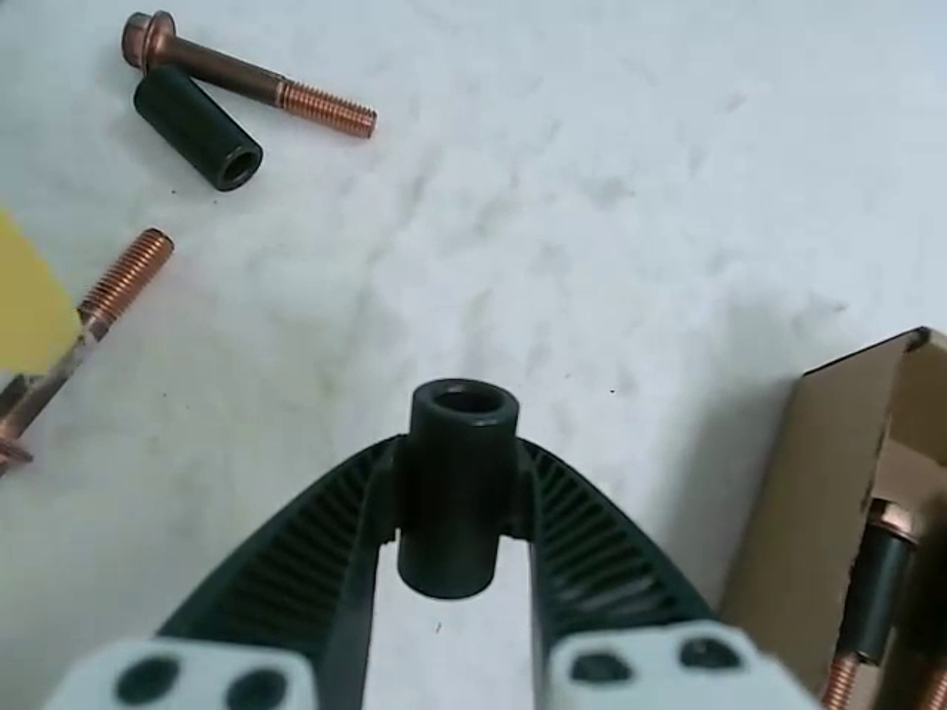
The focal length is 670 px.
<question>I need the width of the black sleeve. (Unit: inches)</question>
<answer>Looks like 0.8 inches.</answer>
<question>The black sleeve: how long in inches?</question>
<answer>I'd say 1.7 inches.</answer>
